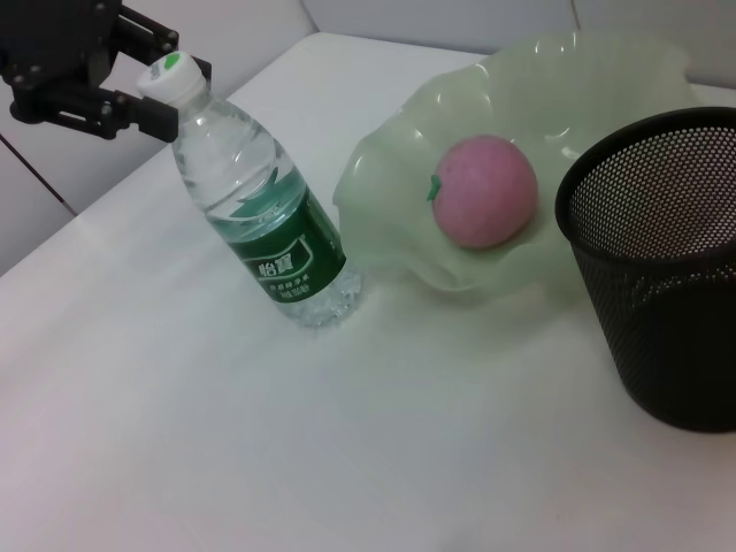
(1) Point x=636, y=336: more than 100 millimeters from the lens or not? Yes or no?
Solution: yes
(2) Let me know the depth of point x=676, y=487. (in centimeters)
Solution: I'd estimate 27.9 centimeters.
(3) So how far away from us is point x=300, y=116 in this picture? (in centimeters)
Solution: 68.0 centimeters or so.
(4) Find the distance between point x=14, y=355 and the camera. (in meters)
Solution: The depth is 0.599 meters.
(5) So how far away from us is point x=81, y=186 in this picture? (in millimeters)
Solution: 793 millimeters or so.
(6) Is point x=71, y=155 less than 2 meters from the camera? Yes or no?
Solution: yes
